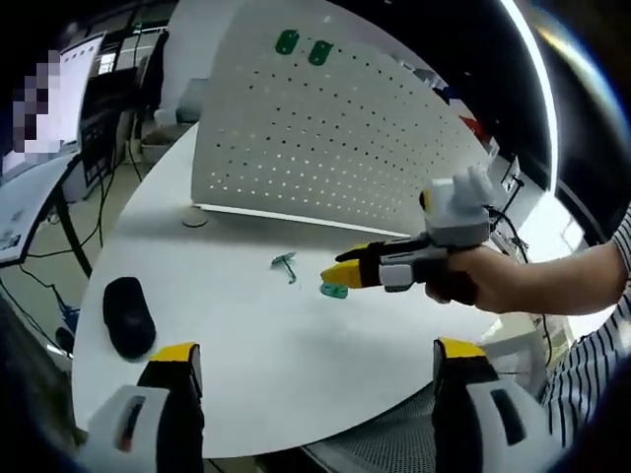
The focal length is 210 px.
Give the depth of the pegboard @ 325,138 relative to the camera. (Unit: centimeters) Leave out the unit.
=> 32.0
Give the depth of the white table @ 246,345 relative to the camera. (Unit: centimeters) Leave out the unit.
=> 21.1
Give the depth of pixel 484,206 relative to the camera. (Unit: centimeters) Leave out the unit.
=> 14.7
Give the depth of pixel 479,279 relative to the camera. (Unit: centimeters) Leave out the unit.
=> 16.0
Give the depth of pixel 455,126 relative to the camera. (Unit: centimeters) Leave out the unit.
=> 34.5
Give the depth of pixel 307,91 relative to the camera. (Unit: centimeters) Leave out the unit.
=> 25.2
